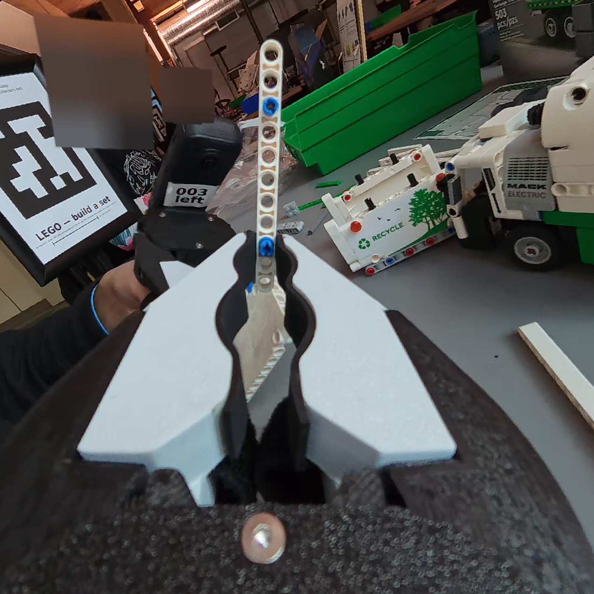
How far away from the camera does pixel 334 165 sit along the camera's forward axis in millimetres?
581

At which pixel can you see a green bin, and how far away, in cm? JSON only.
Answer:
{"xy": [390, 109], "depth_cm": 55.3}

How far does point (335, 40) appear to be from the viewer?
11.390 ft

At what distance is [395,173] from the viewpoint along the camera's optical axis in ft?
1.06

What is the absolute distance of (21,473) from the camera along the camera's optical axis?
5.9 cm

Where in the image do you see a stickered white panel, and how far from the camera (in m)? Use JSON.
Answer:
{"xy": [390, 216], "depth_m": 0.276}

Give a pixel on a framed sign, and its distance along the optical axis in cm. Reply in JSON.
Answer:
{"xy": [14, 158], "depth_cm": 51.7}

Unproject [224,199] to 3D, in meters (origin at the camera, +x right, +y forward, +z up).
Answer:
(-0.133, 0.661, 0.180)

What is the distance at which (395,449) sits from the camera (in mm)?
67

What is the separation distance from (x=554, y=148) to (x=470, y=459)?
0.17 m

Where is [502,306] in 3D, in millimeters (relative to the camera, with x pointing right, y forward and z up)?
(112, 219, -3)

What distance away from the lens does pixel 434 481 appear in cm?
6.3

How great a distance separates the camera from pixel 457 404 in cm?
7.6

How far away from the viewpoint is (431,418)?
7.3 cm

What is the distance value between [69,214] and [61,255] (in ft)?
0.24

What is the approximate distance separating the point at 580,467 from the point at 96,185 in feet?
2.33
